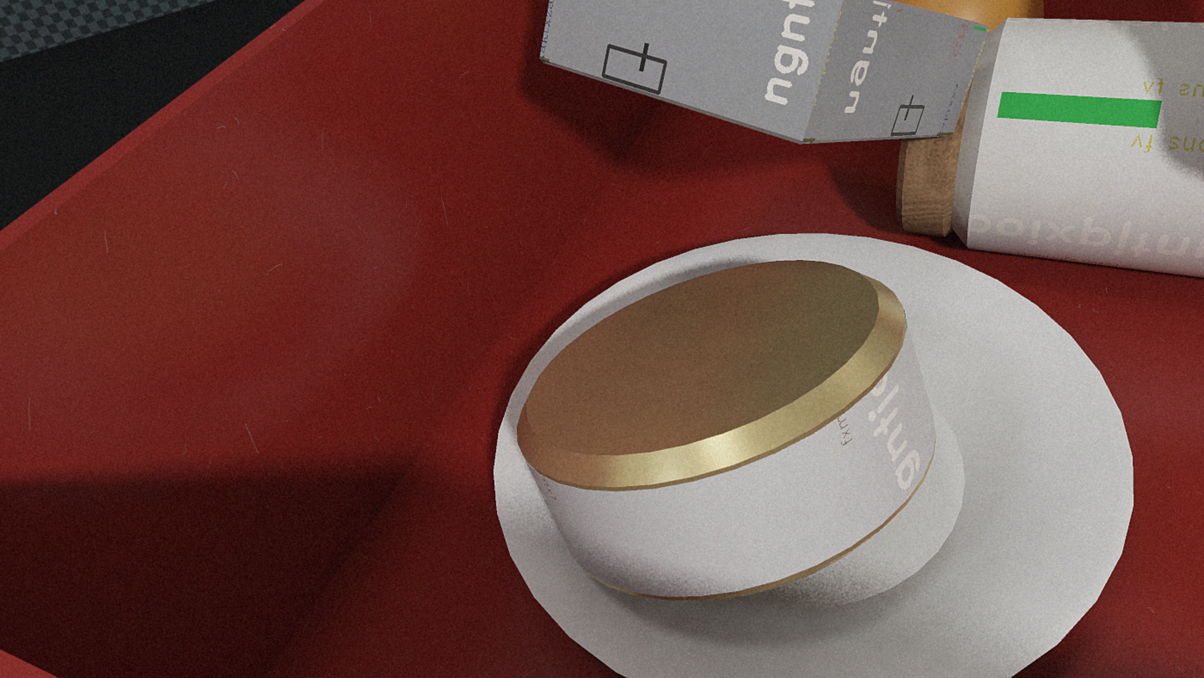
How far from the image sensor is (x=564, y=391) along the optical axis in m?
0.196

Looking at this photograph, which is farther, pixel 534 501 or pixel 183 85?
pixel 183 85

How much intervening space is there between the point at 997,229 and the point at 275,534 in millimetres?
199

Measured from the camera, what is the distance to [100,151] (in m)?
2.057

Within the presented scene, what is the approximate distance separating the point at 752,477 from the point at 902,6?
99 millimetres

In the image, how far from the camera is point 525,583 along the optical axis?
218mm

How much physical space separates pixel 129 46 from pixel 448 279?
2.683 m

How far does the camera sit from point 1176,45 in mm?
220

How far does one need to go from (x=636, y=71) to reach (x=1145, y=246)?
5.53 inches

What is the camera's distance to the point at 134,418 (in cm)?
16.8

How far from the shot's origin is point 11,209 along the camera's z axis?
6.342 ft

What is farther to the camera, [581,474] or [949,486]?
[949,486]

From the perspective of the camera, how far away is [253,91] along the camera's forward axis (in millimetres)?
180

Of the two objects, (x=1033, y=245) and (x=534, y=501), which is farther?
(x=1033, y=245)

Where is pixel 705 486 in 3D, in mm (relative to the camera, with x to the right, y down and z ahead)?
(18, 25, 157)

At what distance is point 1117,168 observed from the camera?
0.221 meters

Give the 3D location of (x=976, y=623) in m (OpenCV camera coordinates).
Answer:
(0.073, 0.056, 0.178)
